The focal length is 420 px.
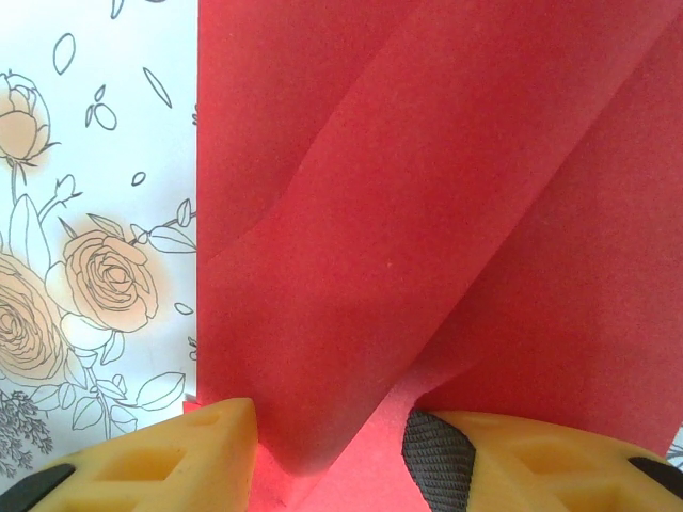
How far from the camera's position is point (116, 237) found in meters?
0.093

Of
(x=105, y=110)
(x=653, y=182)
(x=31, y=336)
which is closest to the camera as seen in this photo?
(x=653, y=182)

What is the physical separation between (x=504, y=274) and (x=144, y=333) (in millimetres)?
83

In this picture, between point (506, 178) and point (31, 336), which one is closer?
point (506, 178)

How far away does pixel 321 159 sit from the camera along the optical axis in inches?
2.90

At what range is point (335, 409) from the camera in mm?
89

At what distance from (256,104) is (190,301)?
4.6 centimetres

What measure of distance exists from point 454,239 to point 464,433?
3.4 centimetres

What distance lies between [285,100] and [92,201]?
0.169 feet

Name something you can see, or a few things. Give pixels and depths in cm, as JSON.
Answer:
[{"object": "paper", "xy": [426, 192], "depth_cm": 6.9}]

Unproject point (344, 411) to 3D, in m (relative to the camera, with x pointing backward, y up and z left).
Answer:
(-0.089, -0.033, 0.000)

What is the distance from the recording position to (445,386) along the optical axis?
82 mm

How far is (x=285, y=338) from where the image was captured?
87 millimetres

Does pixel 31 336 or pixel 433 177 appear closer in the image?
pixel 433 177

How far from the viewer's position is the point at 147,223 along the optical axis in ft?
0.294

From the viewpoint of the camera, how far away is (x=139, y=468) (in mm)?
69

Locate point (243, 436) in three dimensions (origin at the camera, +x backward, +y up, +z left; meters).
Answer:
(-0.081, -0.036, 0.020)

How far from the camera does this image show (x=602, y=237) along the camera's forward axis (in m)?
0.066
